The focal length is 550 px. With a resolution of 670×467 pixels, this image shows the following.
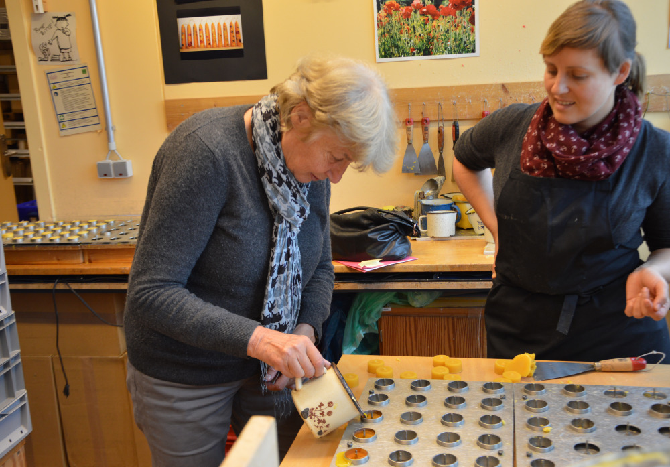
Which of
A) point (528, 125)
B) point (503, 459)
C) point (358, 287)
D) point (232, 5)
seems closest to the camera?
point (503, 459)

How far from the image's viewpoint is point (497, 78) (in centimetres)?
271

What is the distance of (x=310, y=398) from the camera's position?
41.4 inches

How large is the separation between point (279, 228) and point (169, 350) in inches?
15.0

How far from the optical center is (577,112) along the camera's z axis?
126cm

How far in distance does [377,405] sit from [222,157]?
1.97 feet

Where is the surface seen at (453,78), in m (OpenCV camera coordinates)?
(0.58, -0.76, 2.74)

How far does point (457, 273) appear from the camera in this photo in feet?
7.48

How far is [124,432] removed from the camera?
2.48 metres

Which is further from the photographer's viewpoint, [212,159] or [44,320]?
[44,320]

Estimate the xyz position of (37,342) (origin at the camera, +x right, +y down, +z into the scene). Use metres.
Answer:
(-1.35, 0.49, 2.51)

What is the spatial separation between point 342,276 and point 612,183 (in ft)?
4.11

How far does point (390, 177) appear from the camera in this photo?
114 inches

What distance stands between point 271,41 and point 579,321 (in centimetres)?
211

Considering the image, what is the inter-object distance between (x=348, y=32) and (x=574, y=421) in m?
2.24

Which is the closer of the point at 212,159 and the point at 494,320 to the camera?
the point at 212,159

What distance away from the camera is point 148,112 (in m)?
2.99

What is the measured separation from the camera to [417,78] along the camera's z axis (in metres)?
2.77

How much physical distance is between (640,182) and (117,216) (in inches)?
104

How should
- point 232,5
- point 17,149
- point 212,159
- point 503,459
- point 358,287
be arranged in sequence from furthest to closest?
point 17,149, point 232,5, point 358,287, point 212,159, point 503,459

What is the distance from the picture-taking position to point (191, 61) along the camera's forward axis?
9.51 feet

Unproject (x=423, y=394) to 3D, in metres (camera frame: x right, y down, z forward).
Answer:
(0.19, 0.34, 1.17)

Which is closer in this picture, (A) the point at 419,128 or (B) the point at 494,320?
(B) the point at 494,320
